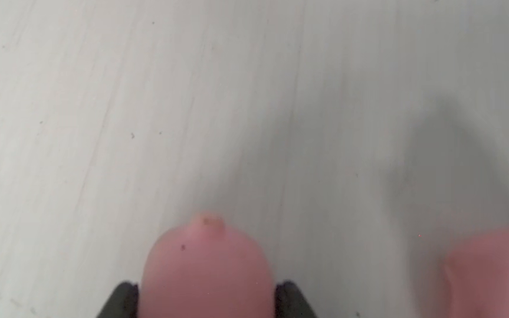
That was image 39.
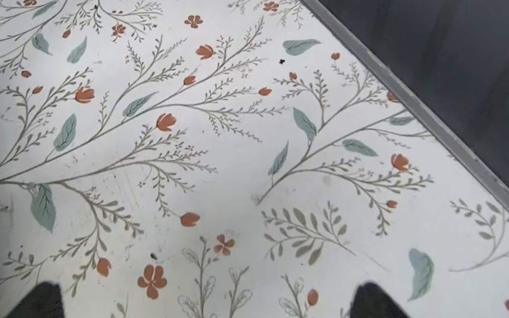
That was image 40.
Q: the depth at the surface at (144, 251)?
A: 0.249 meters.
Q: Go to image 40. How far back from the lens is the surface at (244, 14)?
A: 0.354 meters.
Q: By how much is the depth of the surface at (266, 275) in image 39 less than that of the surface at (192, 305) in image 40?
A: 0.146 meters.
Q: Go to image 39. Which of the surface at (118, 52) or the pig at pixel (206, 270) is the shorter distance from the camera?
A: The pig at pixel (206, 270).
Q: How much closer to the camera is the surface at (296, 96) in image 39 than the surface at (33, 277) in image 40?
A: 0.113 meters.
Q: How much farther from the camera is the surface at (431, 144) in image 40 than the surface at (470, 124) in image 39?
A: 0.163 meters.
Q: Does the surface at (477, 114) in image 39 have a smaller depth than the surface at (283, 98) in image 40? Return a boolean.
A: True
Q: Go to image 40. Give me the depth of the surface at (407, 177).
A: 0.278 meters.
